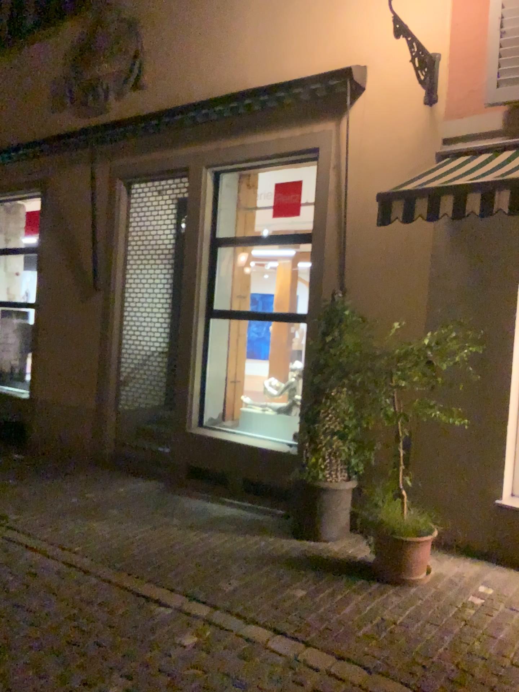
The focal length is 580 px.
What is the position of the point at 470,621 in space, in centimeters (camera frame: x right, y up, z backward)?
(131, -175, -359)

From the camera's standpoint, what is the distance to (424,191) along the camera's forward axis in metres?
3.83

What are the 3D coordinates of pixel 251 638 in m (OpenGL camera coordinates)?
(-0.04, -1.74, -3.39)

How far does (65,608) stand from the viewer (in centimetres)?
364

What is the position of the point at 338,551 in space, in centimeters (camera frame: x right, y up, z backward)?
(59, -158, -433)

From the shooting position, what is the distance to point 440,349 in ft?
12.9

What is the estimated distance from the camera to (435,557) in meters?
4.76

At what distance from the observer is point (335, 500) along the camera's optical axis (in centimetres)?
424

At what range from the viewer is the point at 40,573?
416 centimetres

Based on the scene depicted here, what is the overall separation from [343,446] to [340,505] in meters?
0.45

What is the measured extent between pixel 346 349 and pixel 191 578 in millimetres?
2005

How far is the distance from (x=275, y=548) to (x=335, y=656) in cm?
140

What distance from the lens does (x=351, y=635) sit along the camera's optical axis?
3436 millimetres

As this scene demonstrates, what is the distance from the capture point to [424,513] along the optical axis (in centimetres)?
432

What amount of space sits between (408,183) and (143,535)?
3.49 m

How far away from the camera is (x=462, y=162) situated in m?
4.25
